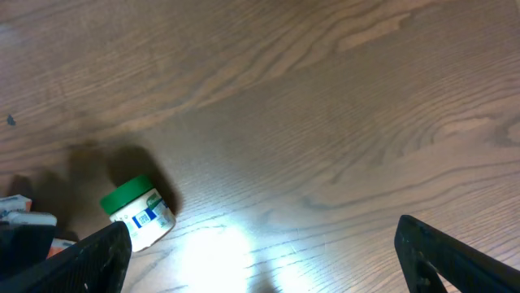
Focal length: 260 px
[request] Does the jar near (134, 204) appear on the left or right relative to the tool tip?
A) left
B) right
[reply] A
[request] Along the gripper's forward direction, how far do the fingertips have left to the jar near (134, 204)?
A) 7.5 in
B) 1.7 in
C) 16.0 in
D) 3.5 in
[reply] A
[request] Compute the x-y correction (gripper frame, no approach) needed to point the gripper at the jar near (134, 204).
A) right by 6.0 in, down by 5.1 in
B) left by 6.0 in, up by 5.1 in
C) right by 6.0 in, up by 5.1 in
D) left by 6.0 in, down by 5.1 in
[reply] D
